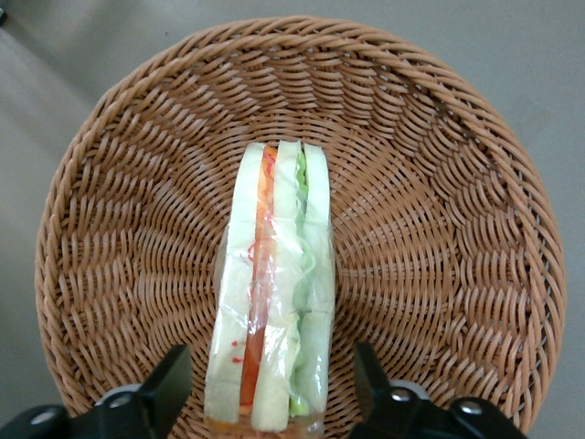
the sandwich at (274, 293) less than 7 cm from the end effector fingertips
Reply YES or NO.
YES
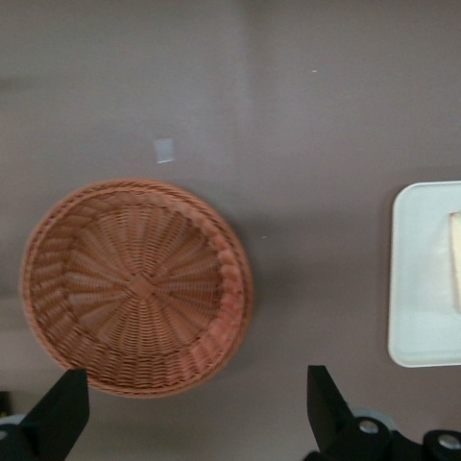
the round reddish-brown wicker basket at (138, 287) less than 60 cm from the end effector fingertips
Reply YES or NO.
YES
